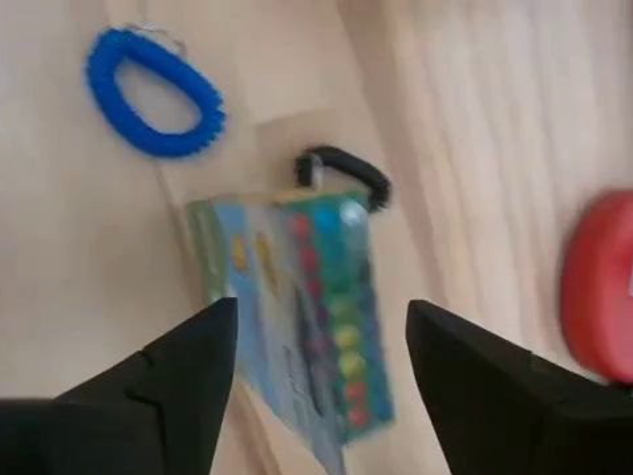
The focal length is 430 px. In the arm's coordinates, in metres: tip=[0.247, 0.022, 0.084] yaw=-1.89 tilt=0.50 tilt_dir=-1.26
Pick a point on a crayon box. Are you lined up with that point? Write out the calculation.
Crayon box: pixel (300, 312)
Going straight down, the gripper lands at: (330, 316)
Error right in the image ≈ -0.009 m
Error up in the image ≈ 0.001 m
Image right, in the arm's axes = (cos(yaw), sin(yaw)) = (cos(-1.89), sin(-1.89)) = (-0.314, -0.949)
Image up, in the arm's axes = (-sin(yaw), cos(yaw)) = (0.949, -0.314)
Move = error right · image right + error up · image up = -0.009 · (-0.314, -0.949) + 0.001 · (0.949, -0.314) = (0.004, 0.008) m
New position = tip + move = (0.247, 0.022) + (0.004, 0.008) = (0.251, 0.030) m
Distance to move = √(0.004² + 0.008²) = 0.009 m
Lined up (within 0.02 m)? 0.009 < 0.02, so yes
